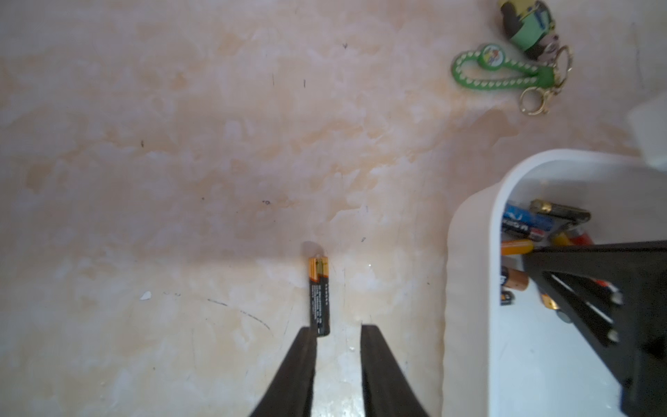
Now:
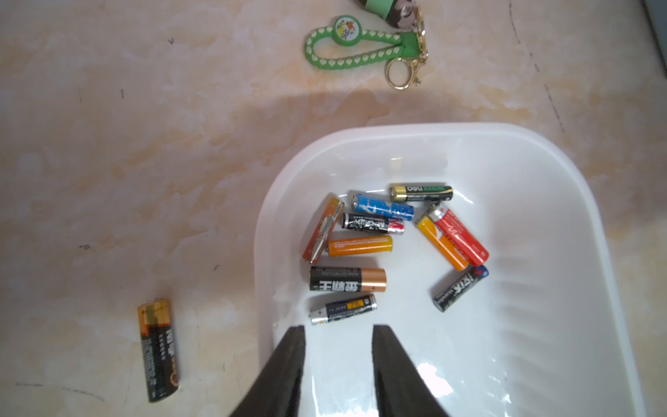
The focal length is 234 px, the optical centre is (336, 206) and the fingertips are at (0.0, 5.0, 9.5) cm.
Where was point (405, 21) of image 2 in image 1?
[546, 56]
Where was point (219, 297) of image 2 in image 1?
[363, 264]
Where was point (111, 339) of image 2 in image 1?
[279, 280]
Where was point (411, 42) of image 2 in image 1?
[546, 75]
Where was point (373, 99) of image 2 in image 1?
[505, 120]
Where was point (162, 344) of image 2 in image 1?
[326, 292]
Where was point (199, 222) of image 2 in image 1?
[353, 199]
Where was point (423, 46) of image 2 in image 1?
[563, 81]
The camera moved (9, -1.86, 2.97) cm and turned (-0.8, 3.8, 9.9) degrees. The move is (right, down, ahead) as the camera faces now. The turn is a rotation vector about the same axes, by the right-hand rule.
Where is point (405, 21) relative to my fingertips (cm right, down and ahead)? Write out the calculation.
Match in image 1: (546, 56)
Lens distortion: small
With the camera's turn undone = (546, 56) rotated by (0.8, -3.8, -9.9) degrees = (494, 28)
Shift in x = 494 - 405 = 89 px
Pixels from centre = 494 - 336 = 158 px
Depth = (focal length * move right - pixels from centre * move ahead) / shift = (234 * 9 - 158 * 2.97) / 89 = (2106 - 469.26) / 89 = 1636.74 / 89 = 18.4 cm
Right of the camera ~ 5.5 cm
Down from the camera ~ -13.7 cm
Offset = (right, down, depth) - fingertips = (5.5, -13.7, 18.4) - (0.0, 5.0, 9.5) = (5.5, -18.7, 8.9) cm
Between the fingers? no
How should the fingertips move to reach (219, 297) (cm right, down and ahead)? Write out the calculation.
Match in image 1: (363, 264)
Lens distortion: small
With the camera's turn undone = (363, 264) rotated by (0.8, -3.8, -9.9) degrees = (357, 256)
Shift in x = 357 - 219 = 138 px
Pixels from centre = 357 - 336 = 21 px
Depth = (focal length * move right - pixels from centre * move ahead) / shift = (234 * 9 - 21 * 2.97) / 138 = (2106 - 62.37) / 138 = 2043.63 / 138 = 14.8 cm
Right of the camera ~ -7.4 cm
Down from the camera ~ 5.4 cm
Offset = (right, down, depth) - fingertips = (-7.4, 5.4, 14.8) - (0.0, 5.0, 9.5) = (-7.4, 0.4, 5.3) cm
Between the fingers? no
